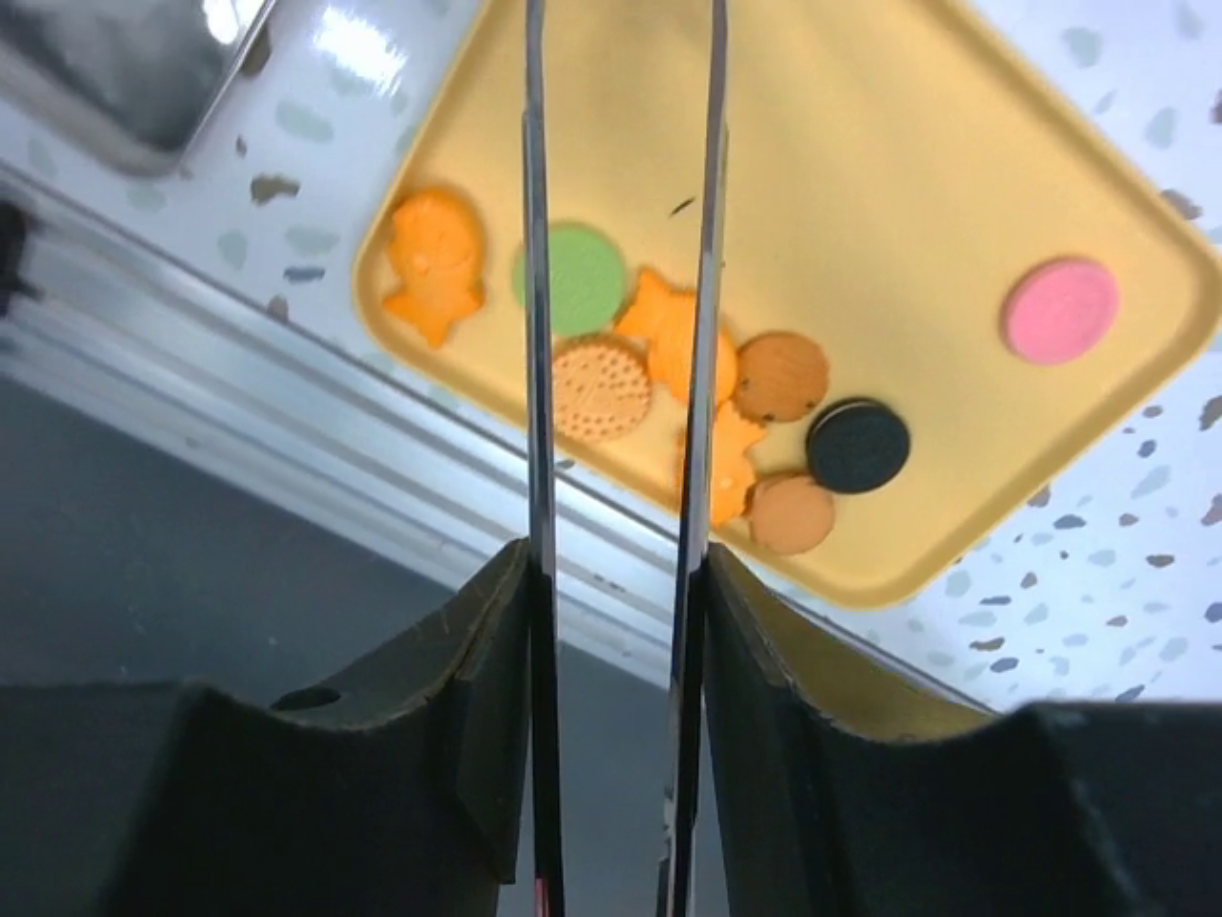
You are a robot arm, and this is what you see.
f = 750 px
range to the black sandwich cookie @ (860, 444) (mm) = 332
object width the black sandwich cookie @ (860, 444) (mm) = 45
